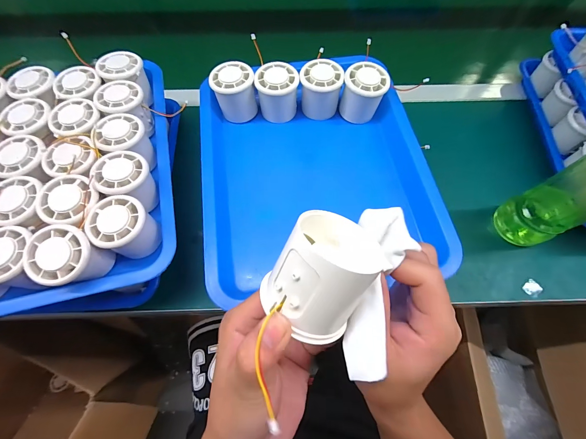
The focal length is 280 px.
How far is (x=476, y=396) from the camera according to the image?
580 mm

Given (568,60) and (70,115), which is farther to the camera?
(568,60)

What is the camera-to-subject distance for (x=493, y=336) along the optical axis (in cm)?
86.9

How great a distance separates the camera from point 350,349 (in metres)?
0.161

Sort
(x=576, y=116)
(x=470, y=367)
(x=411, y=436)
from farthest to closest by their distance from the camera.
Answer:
(x=470, y=367) > (x=576, y=116) > (x=411, y=436)

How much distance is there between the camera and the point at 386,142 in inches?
14.69

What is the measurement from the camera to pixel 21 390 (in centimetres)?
85.2

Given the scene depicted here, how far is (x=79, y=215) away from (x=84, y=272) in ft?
0.192

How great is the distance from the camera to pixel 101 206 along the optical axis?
284 millimetres

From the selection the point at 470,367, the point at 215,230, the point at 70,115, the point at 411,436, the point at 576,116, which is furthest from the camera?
the point at 470,367

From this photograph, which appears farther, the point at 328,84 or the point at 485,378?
the point at 485,378

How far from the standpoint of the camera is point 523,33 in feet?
2.717

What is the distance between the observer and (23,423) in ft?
2.917

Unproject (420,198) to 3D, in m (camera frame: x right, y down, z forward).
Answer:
(0.148, -0.024, 0.320)

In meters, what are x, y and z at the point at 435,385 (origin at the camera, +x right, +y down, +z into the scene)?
(0.332, 0.388, 0.644)

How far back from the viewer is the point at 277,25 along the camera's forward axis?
3.393 ft

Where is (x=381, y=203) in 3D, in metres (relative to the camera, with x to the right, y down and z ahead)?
(0.111, -0.020, 0.347)

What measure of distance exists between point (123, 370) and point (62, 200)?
56.4 cm

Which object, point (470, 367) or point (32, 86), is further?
point (470, 367)

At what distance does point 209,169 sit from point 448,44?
0.982m

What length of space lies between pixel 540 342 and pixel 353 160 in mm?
799

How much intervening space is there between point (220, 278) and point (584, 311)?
2.686ft

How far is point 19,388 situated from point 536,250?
4.400ft
